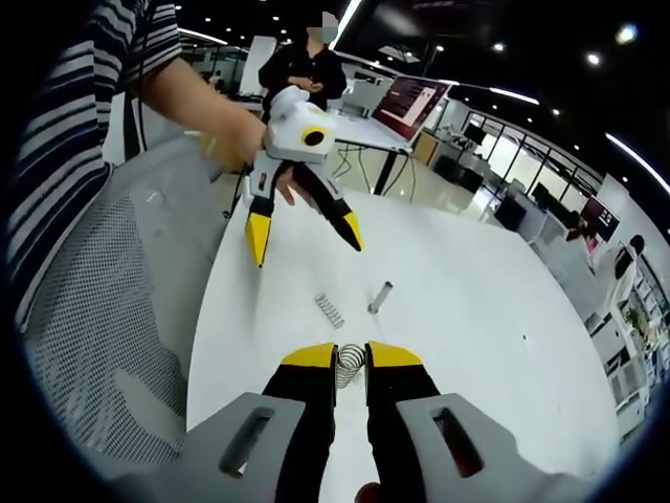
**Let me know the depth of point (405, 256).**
0.436 m

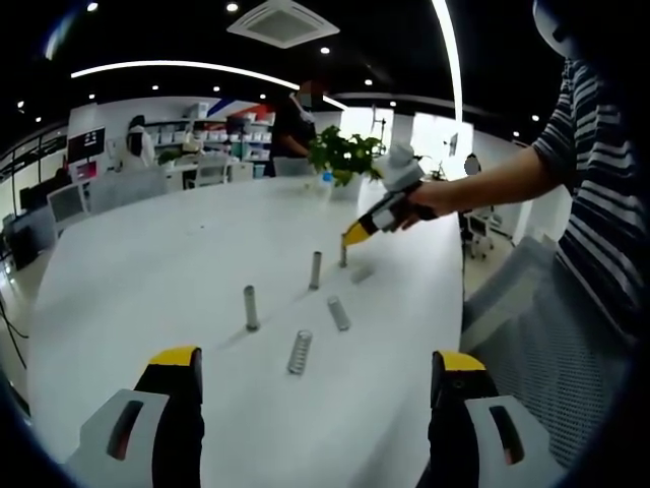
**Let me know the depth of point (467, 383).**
0.063 m

